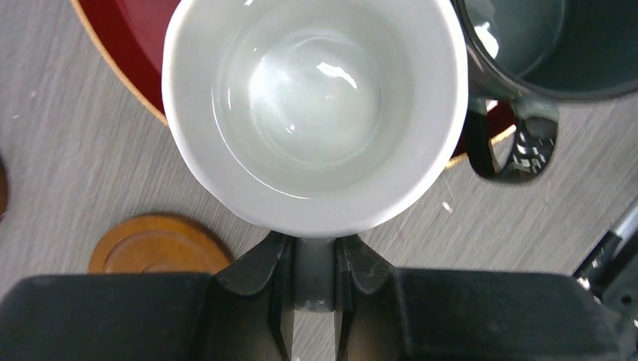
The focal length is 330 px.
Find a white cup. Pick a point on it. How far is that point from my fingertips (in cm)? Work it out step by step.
Where the fingertips would meet: pixel (313, 221), depth ≈ 14.9 cm
White cup: pixel (315, 86), depth ≈ 12.1 cm
Ahead = object depth - fingertip depth = 12.1 - 14.9 = -2.8 cm
Right of the fingertips ≈ 0.1 cm
Down from the fingertips ≈ -5.4 cm
Distance = sqrt(ahead^2 + right^2 + down^2) = sqrt((-2.8)^2 + 0.1^2 + (-5.4)^2) = 6.1 cm
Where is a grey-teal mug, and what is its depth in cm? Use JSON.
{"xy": [552, 48], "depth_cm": 17.1}
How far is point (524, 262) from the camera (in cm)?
21.6
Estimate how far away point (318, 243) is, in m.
0.11
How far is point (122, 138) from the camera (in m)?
0.21
